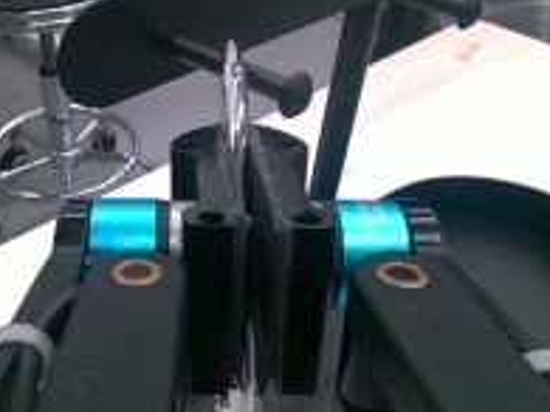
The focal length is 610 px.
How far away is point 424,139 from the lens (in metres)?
0.446

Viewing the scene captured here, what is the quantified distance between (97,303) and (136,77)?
0.082 meters

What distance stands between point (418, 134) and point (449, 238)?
0.109 m

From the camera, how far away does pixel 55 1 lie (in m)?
0.880

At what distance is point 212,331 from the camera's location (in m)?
0.085

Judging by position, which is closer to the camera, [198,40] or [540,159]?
[198,40]

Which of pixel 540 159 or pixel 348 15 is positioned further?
pixel 540 159

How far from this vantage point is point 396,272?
78 millimetres

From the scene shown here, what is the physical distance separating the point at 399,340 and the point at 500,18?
6.248 feet

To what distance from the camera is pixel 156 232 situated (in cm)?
8.5

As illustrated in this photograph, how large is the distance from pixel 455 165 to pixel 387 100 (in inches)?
3.99

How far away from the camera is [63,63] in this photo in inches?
4.84

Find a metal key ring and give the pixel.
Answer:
[232, 103]

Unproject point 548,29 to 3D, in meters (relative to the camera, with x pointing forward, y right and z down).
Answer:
(1.742, 0.722, -0.475)

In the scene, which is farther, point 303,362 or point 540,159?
point 540,159

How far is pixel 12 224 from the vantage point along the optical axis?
1243mm

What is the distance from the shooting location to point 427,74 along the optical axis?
1.790 feet

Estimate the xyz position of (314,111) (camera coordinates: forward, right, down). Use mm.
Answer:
(483, 29, -74)
